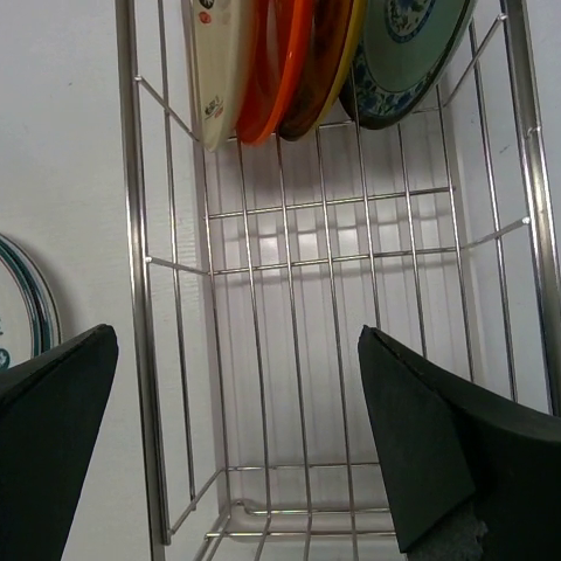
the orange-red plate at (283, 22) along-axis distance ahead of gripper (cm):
13.3
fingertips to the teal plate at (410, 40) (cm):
19.6
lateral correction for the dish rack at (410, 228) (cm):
right: 10.9
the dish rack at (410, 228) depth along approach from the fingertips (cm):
14.3
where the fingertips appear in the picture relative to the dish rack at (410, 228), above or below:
below
